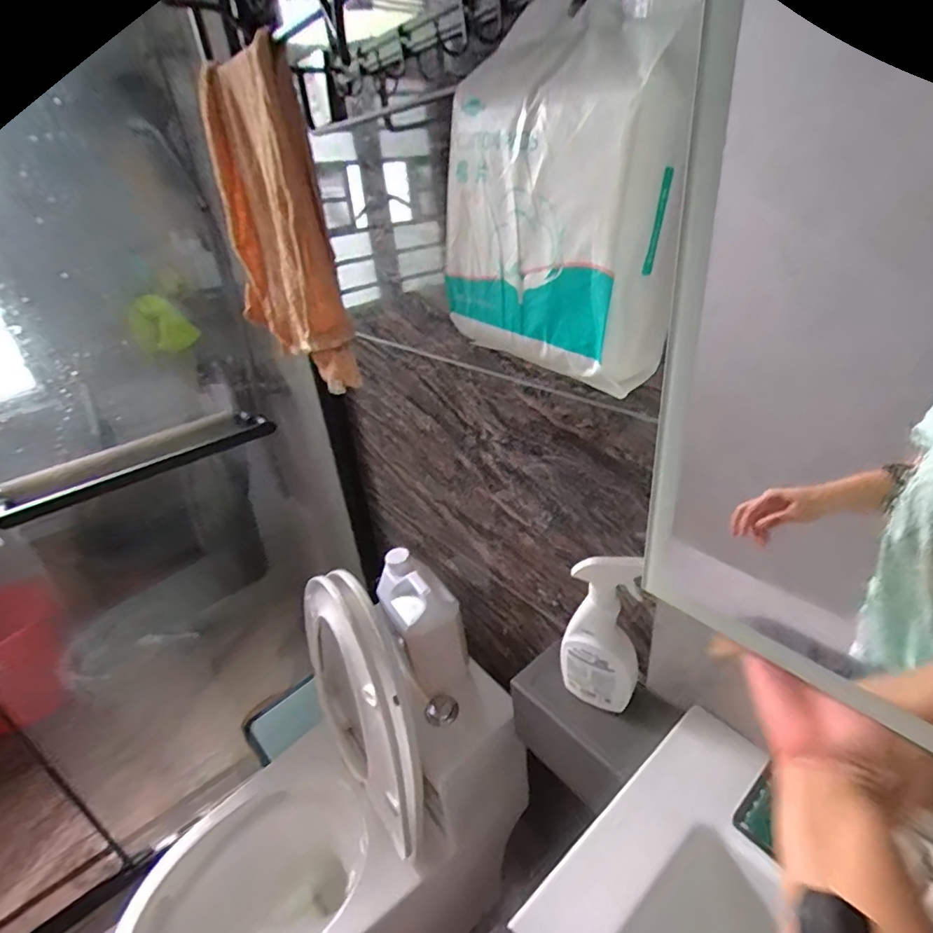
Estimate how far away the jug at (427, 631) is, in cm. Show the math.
Endpoints: (391, 549), (458, 688)
Physical size ≈ 27.9 cm
Apparent size = √((458 − 391)² + (688 − 549)²) = 154 px
Focal length ≈ 510 px
Depth = focal length × physical size ÷ apparent size = 510 × 27.9 ÷ 154 = 92.4 cm
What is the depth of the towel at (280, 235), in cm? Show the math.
Endpoints: (261, 29), (342, 394)
Physical size ≈ 46.9 cm
Apparent size = √((342 − 261)² + (394 − 29)²) = 374 px
Depth = focal length × physical size ÷ apparent size = 510 × 46.9 ÷ 374 = 64.0 cm
